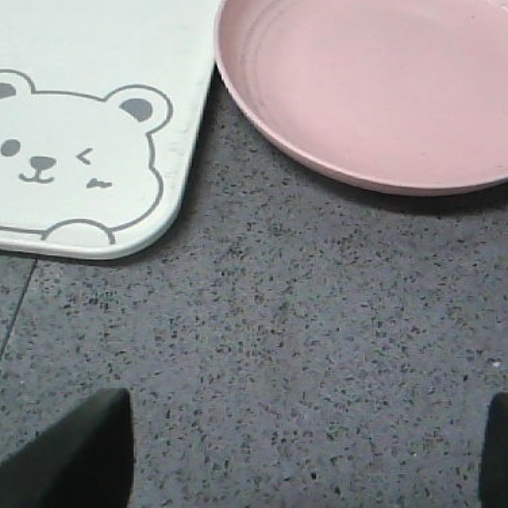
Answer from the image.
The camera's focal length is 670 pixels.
How far sideways must you move the gripper to be aligned with the pink plate?
Just about 2.0 inches right.
gripper cam: up or down to line up with the pink plate?
It has to go up to point at the pink plate.
Along the gripper's pointing direction, how far is the fingertip plane from the pink plate?
Approx. 10.8 inches.
